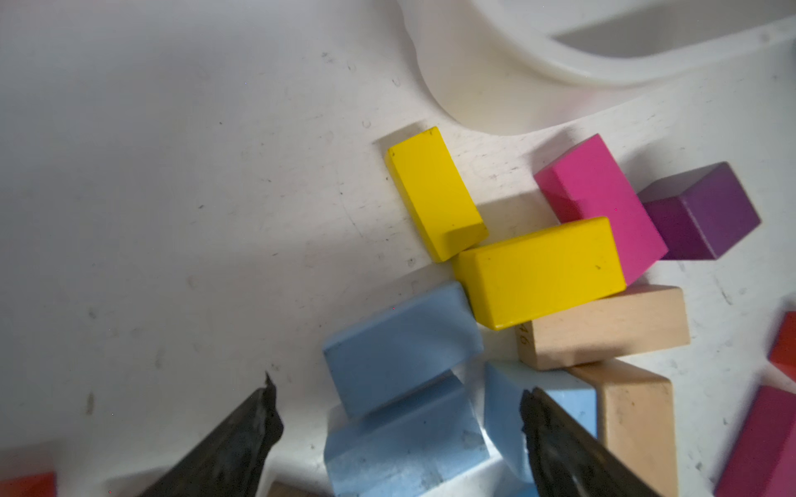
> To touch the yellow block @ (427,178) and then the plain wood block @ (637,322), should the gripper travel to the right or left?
Right.
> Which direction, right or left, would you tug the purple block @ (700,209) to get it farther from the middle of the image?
Right.
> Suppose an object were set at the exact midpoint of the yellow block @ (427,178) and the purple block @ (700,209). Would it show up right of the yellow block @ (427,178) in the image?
Yes.
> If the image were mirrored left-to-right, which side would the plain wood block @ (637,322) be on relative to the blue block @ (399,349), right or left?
Left.
